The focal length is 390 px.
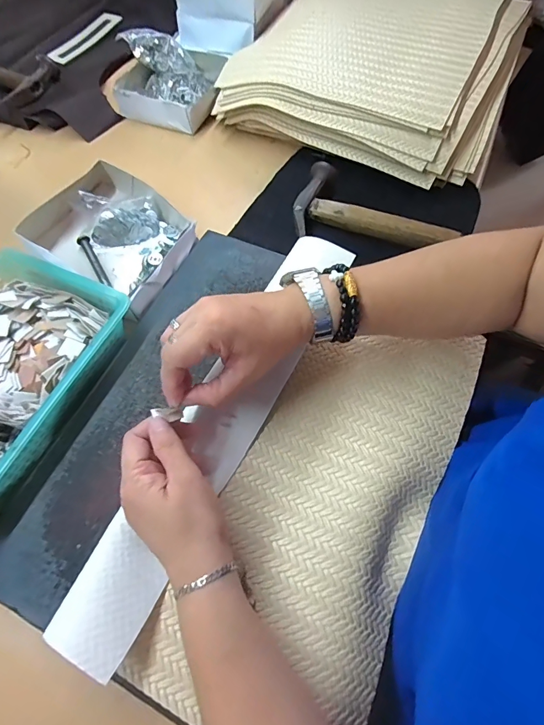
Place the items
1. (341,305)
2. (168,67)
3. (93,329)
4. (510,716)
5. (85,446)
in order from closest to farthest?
(510,716) → (341,305) → (85,446) → (93,329) → (168,67)

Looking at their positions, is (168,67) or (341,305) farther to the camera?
(168,67)

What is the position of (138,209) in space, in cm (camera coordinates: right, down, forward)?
(-15.7, -18.0, 45.4)

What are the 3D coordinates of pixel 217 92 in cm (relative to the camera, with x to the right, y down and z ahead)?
(-7.9, -38.9, 55.6)

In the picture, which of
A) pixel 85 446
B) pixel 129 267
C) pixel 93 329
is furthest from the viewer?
pixel 129 267

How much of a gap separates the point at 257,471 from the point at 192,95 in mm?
549

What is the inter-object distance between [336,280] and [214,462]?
7.29 inches

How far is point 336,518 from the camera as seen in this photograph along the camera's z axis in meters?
0.308

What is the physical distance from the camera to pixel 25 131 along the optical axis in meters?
0.586

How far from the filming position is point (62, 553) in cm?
31.4

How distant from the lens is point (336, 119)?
1.574 ft

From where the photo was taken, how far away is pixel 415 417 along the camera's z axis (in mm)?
347

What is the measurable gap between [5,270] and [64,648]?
36.0cm

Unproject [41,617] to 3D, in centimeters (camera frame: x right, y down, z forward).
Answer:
(-17.4, 19.3, 29.2)

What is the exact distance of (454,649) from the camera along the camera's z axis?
8.32 inches

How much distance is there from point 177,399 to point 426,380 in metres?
0.229

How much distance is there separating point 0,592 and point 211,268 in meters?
0.350

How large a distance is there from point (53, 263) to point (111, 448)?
0.206 meters

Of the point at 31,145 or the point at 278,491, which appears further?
the point at 31,145

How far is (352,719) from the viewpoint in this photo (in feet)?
0.876

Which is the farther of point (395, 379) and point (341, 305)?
point (395, 379)

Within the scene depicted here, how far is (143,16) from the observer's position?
66.3 centimetres

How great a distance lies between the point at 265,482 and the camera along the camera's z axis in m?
0.331
